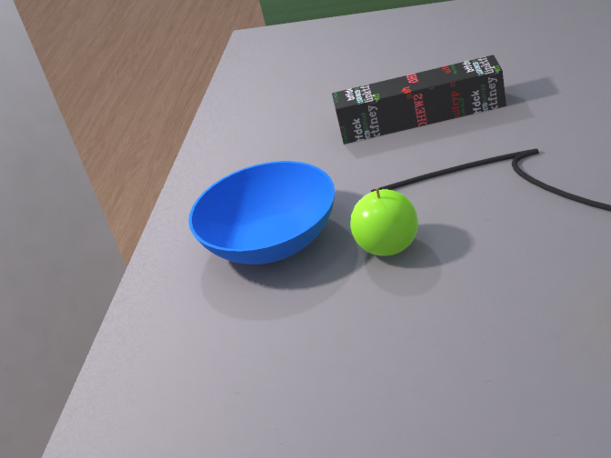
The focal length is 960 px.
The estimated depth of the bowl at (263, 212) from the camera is 97 centimeters.
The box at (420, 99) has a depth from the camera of 103 centimeters.
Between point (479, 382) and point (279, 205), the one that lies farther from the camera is point (279, 205).
